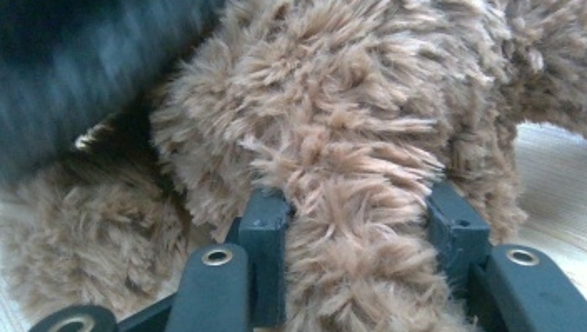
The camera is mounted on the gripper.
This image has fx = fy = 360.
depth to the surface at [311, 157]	83 mm
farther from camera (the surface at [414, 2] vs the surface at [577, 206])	The surface at [577, 206]
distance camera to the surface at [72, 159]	109 mm
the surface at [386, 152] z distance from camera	82 mm
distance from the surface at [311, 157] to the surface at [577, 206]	127 mm
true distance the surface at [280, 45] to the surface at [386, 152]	36 mm
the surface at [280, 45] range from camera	89 mm
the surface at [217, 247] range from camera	73 mm
